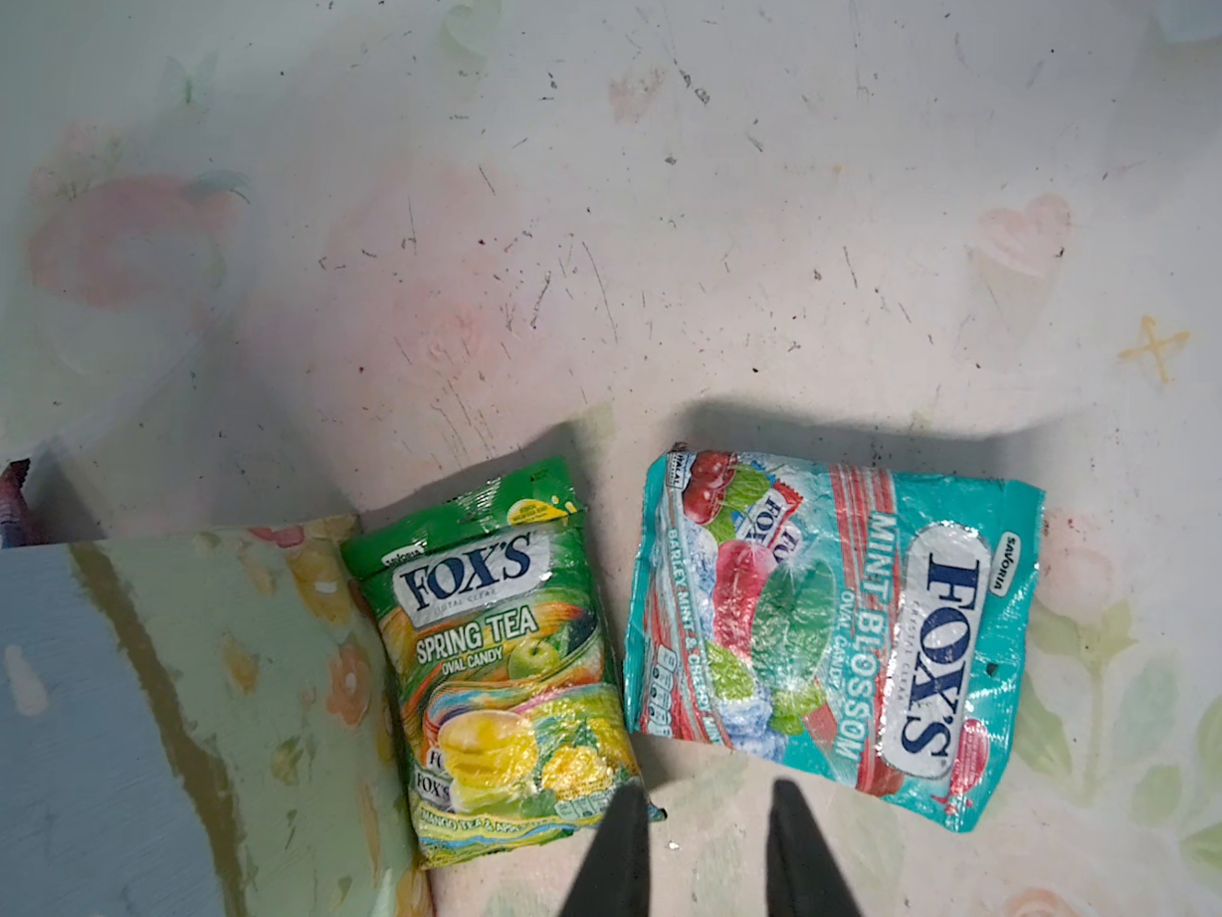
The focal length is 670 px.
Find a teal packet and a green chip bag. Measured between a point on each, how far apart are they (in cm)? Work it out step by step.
Teal packet: at (830, 586), depth ~ 27.1 cm
Green chip bag: at (478, 586), depth ~ 31.4 cm
Difference in the image plane ~ 15.6 cm
Depth difference = 31.4 - 27.1 = 4.3 cm
Total distance = sqrt(difference in the image plane**2 + depth difference**2) = sqrt(15.6**2 + 4.3**2) = 16.2 cm
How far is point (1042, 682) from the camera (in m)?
0.28
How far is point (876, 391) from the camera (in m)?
0.30
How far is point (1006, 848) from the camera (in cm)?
28.4
